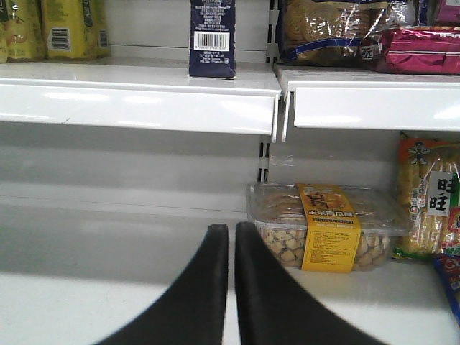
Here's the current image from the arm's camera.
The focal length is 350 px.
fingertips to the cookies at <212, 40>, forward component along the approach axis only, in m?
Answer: 0.224 m.
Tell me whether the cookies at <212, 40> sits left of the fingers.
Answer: Yep.
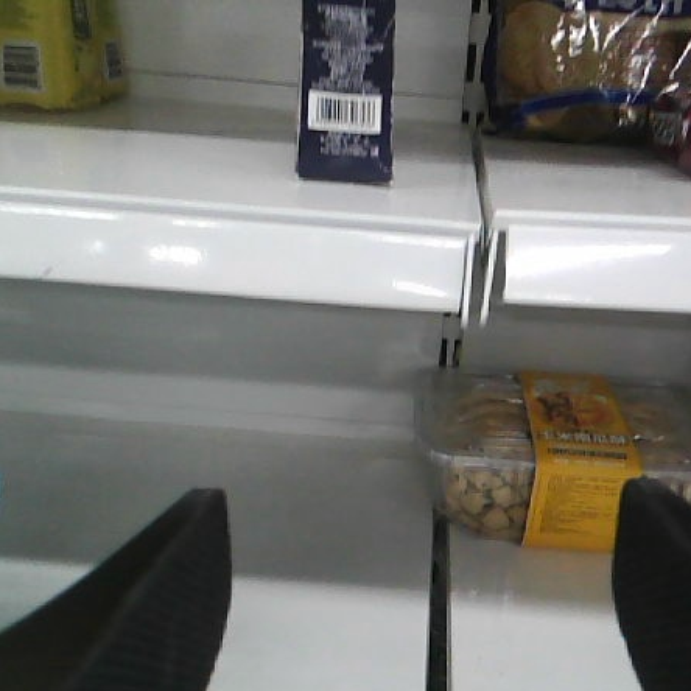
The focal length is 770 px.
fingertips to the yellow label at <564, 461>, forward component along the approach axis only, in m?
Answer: 0.366 m.
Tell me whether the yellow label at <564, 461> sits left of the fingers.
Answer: Nope.
